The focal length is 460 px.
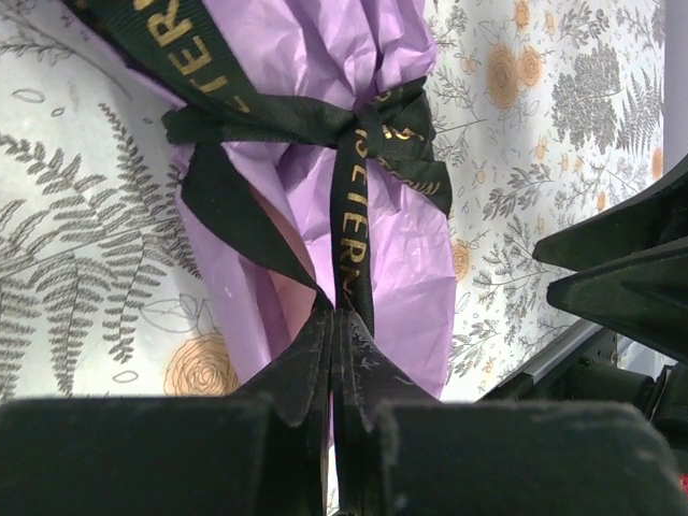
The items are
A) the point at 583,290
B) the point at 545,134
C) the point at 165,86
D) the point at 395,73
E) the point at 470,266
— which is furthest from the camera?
the point at 545,134

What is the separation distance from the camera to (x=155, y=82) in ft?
0.460

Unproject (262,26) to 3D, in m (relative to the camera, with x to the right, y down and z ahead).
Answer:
(-0.026, -0.074, 0.148)

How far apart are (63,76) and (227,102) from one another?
74 mm

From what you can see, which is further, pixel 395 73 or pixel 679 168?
pixel 679 168

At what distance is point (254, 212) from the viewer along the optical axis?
0.148 metres

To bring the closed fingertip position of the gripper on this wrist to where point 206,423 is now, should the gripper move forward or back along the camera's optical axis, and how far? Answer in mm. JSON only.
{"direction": "back", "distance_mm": 117}

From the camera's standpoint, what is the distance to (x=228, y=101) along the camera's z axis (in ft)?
0.440

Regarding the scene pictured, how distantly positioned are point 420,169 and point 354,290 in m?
0.094

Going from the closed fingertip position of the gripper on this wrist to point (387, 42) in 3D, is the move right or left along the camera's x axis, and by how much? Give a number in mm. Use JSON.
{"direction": "right", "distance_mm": 20}

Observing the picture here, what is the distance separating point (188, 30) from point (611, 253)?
0.872 feet

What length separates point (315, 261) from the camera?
0.682ft

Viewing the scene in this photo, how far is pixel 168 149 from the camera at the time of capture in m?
0.189

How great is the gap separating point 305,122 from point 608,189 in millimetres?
450

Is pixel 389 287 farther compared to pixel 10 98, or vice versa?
pixel 389 287

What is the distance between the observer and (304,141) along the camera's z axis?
0.150 meters

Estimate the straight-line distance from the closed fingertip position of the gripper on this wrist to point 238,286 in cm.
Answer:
4.2

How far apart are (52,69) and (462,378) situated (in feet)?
0.995

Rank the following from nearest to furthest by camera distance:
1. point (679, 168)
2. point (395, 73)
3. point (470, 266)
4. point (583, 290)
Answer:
point (395, 73) < point (583, 290) < point (679, 168) < point (470, 266)

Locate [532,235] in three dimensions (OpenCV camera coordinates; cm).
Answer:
(15.9, -1.8, 38.8)

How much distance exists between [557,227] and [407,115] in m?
0.285

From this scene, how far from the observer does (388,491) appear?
3.0 centimetres

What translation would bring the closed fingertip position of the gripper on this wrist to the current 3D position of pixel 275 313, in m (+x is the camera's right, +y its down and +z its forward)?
(-0.024, 0.000, 0.024)

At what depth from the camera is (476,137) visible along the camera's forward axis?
0.325 m

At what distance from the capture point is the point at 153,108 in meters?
0.184

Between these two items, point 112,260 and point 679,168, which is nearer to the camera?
point 112,260

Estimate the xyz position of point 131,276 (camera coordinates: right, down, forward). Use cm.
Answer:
(-8.5, 0.8, 18.4)
